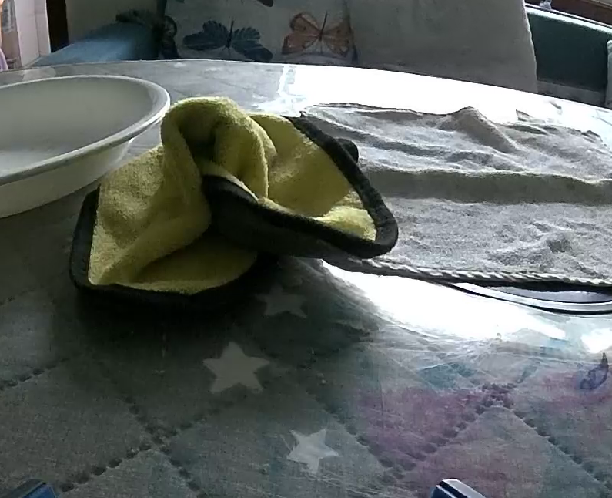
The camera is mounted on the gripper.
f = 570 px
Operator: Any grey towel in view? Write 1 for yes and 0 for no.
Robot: 1
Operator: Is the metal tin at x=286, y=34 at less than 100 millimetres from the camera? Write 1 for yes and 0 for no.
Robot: I can't see the metal tin here.
